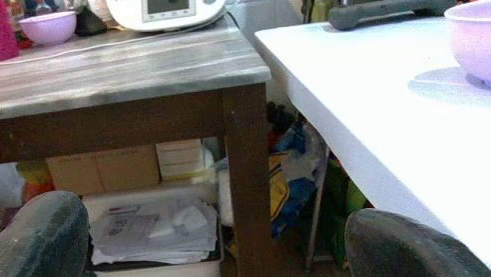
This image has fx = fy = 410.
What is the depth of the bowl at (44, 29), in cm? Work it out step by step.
True size ≈ 11.7 cm
Endpoints: (25, 33), (75, 25)
Size in pixels = sqrt((75 - 25)^2 + (33 - 25)^2) = 51 px
Depth = focal length * true size / size in pixels = 410 * 11.7 / 51 = 94.1 cm
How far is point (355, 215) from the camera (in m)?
0.102
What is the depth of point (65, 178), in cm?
109.3
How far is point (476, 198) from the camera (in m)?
0.226
